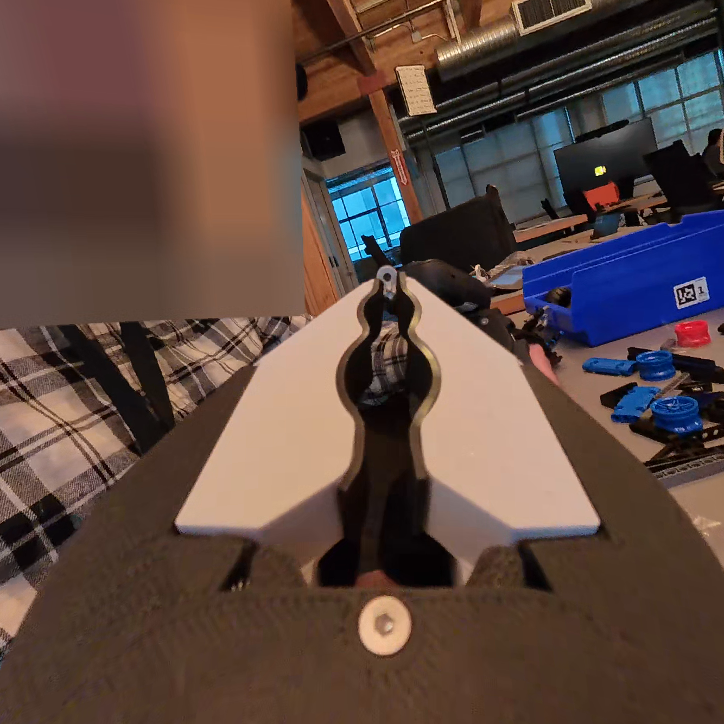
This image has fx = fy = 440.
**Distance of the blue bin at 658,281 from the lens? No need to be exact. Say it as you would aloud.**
Fifty-one centimetres

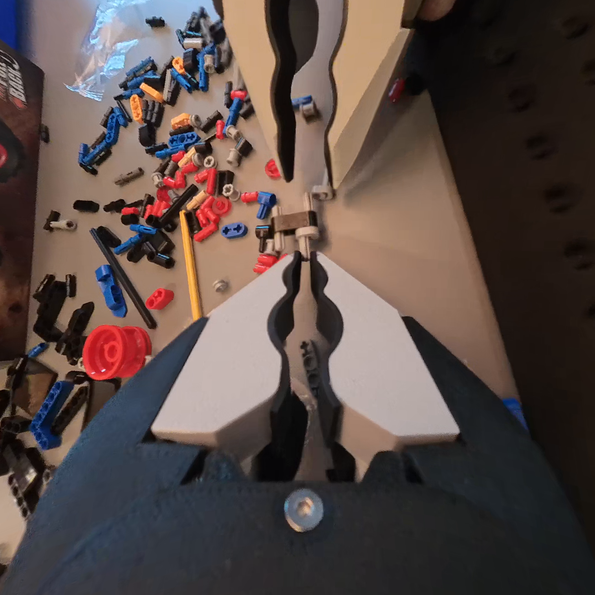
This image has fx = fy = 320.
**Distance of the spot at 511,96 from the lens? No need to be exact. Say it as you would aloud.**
Twelve centimetres

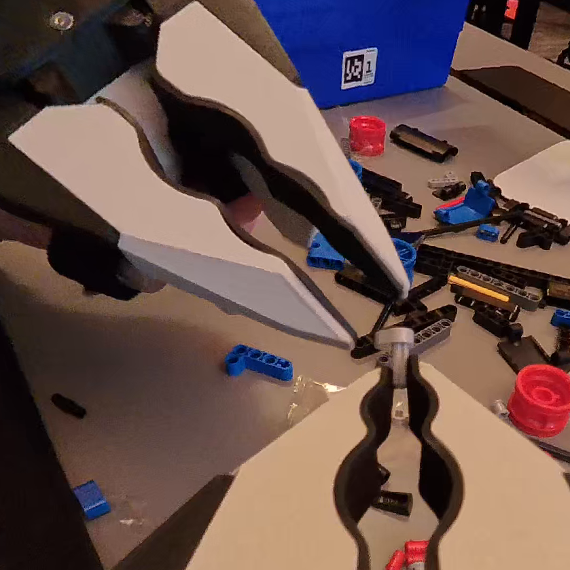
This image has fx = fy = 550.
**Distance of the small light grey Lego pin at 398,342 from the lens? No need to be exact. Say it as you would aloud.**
Fourteen centimetres

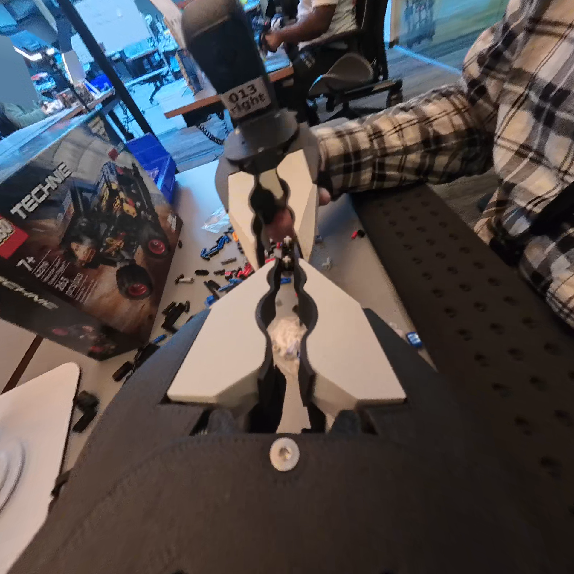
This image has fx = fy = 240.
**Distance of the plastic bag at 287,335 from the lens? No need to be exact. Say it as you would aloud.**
Twenty-six centimetres

